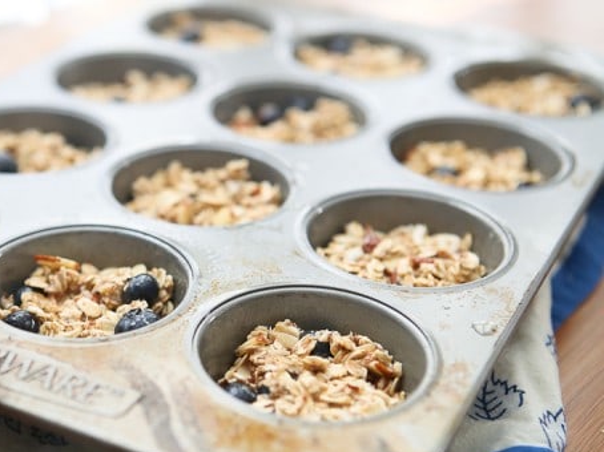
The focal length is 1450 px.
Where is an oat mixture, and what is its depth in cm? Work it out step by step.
Position in the image: (314, 374)
Endpoints: (232, 366), (399, 382)
Span in pixels = √((399 − 232)² + (382 − 366)²) = 168 px
Actual span ≈ 5.0 cm
Distance = focal length × actual span / span in pixels = 1450 × 5.0 / 168 = 43.2 cm
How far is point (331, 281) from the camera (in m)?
0.454
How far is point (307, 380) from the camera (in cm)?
42.1
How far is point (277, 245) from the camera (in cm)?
47.2
